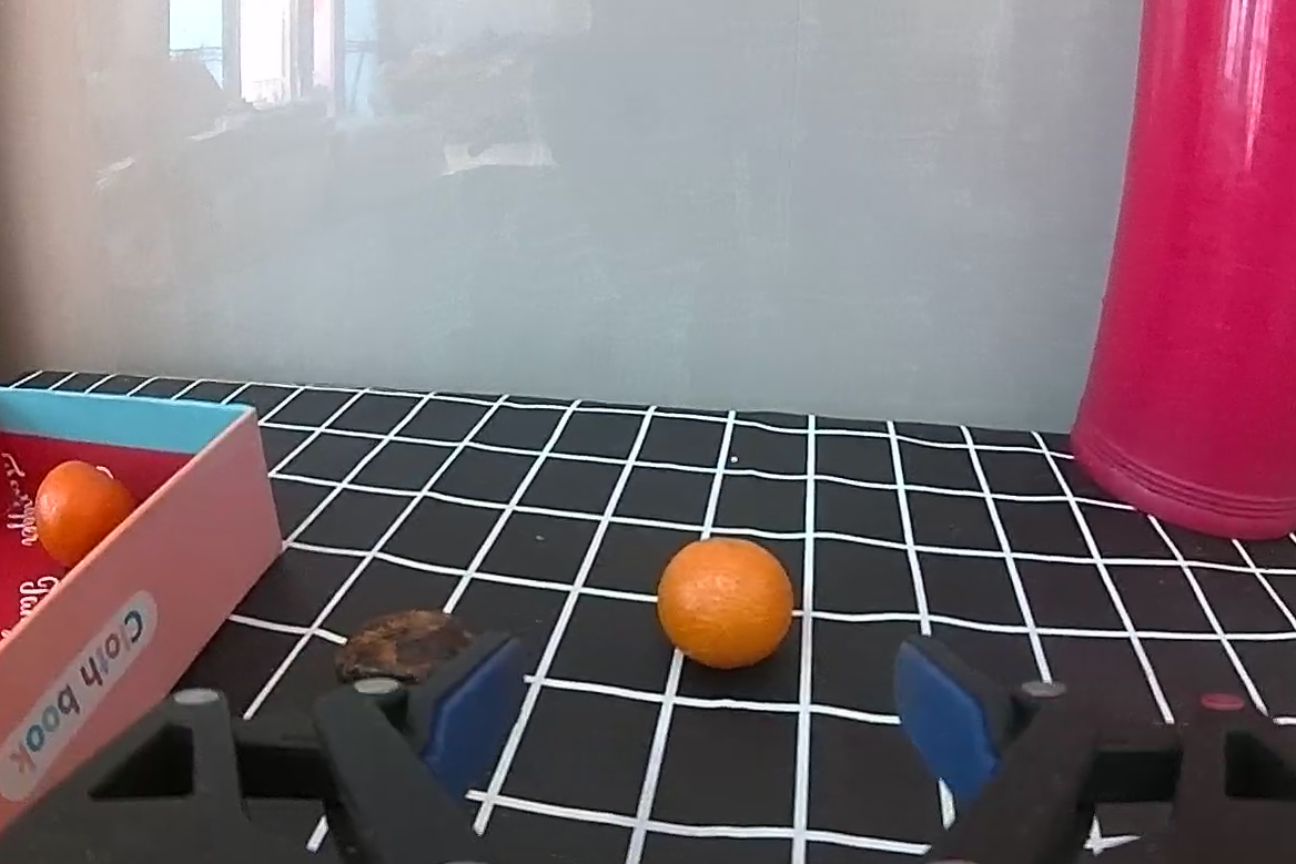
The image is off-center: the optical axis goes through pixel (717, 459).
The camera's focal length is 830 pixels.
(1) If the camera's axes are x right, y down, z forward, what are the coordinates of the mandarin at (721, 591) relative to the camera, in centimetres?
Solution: 0.2, 3.8, 22.9
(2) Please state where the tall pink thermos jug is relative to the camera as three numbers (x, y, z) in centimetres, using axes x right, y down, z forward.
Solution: 22.6, -10.1, 27.7
